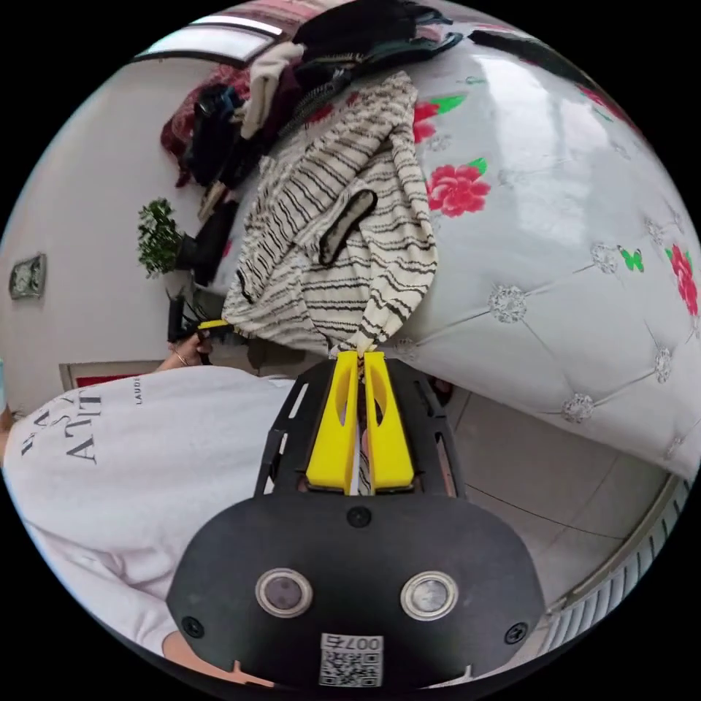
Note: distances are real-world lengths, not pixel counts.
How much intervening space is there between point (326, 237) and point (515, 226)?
8.42 inches

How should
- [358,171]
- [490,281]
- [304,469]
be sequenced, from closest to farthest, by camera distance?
[304,469] → [490,281] → [358,171]

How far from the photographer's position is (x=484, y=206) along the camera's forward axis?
0.461ft

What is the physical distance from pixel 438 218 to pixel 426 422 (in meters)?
0.201

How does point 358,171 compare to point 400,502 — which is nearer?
point 400,502

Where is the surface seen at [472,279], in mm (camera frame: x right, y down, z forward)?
(109, -71, 160)

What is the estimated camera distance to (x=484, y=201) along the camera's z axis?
0.139m

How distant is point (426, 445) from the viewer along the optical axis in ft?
0.221

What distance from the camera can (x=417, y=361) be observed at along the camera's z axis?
0.722ft

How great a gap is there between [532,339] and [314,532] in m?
0.193

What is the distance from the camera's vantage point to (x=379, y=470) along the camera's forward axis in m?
0.061

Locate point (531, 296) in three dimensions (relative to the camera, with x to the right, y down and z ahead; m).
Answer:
(0.148, -0.050, 0.128)

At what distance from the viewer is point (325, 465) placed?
0.063 meters

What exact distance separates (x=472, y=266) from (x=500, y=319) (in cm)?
5.4

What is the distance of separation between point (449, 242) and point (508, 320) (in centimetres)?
9.2

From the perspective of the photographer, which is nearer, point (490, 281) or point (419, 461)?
point (419, 461)

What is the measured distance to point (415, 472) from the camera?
0.198ft

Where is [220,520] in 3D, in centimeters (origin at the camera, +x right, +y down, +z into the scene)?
(-3.7, 4.6, 4.0)

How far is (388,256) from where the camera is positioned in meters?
0.202

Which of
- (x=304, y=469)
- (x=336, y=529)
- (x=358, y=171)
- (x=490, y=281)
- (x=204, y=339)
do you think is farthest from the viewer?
(x=204, y=339)

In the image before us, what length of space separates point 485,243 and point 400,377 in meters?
0.158

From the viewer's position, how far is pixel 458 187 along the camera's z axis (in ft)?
0.498

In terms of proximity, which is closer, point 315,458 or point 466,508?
point 466,508
